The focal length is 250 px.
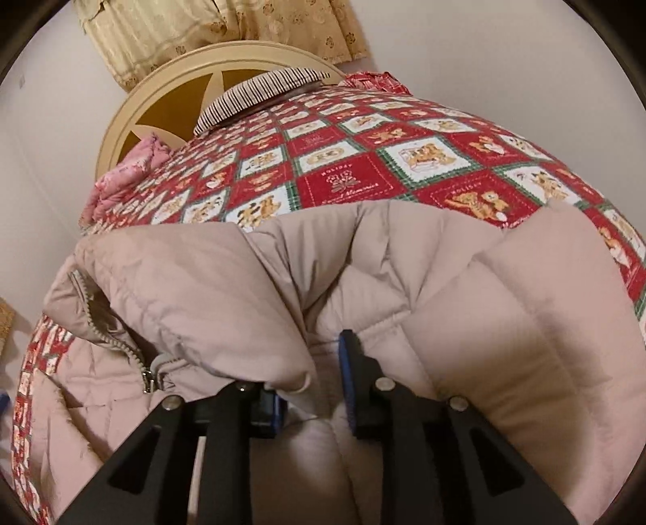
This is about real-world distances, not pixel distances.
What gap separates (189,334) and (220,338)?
0.013 metres

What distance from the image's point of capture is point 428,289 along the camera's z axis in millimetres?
106

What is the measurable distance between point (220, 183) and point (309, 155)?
0.519ft

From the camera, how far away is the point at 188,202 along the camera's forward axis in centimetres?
36.5

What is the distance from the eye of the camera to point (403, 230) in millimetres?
128

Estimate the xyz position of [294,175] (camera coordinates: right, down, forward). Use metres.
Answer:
(-0.027, -0.123, 0.288)

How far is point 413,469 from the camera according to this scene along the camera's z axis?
0.040 m

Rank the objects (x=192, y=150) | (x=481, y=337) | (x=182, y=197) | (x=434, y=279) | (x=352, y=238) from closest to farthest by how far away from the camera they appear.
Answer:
(x=481, y=337) → (x=434, y=279) → (x=352, y=238) → (x=182, y=197) → (x=192, y=150)

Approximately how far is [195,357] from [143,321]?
0.032 metres

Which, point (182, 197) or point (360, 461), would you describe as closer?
point (360, 461)

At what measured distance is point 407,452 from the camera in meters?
0.046

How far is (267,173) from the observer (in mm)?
335

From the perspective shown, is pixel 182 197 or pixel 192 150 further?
pixel 192 150

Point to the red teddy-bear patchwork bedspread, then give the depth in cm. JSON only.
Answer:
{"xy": [343, 186], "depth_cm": 23.1}

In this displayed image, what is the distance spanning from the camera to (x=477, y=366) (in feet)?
0.218

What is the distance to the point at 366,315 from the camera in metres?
0.118

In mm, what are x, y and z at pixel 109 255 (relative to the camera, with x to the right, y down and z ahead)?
(-110, -10, 96)

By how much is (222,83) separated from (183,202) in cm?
119.2
